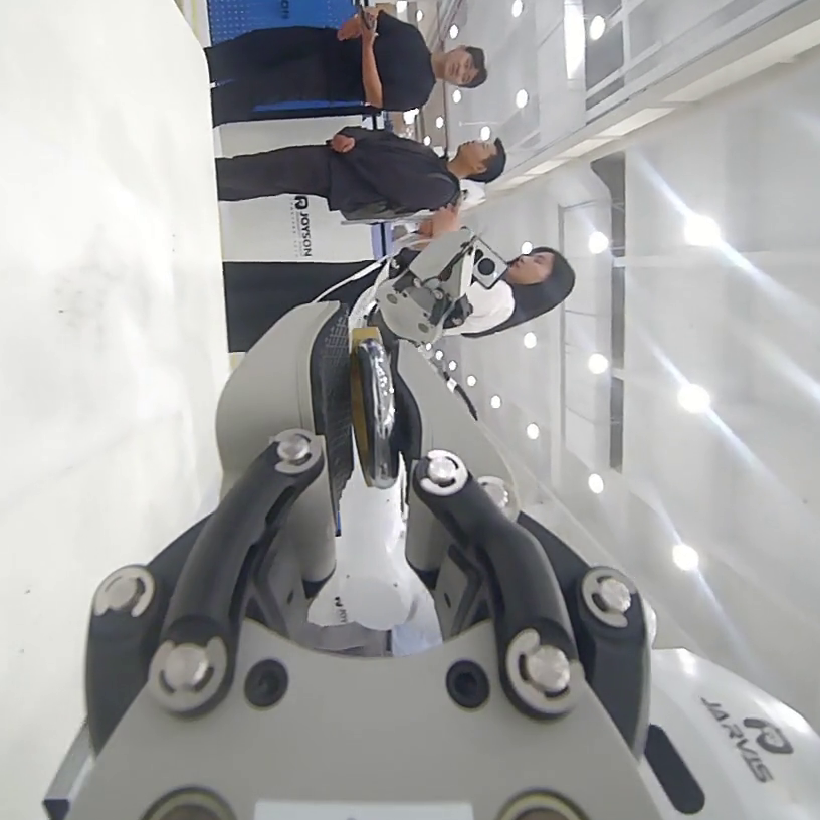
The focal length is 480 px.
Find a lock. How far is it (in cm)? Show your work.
Pixel: (370, 412)
Edge pixels: (366, 328), (380, 489)
Apparent size = sqrt((380 - 366)^2 + (489 - 328)^2) = 162 px
Real size: about 4.1 cm
Depth = focal length * real size / apparent size = 480 * 4.1 / 162 = 12.1 cm
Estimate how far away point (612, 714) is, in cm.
6.0
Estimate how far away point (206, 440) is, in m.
0.613
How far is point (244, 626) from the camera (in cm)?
6.7
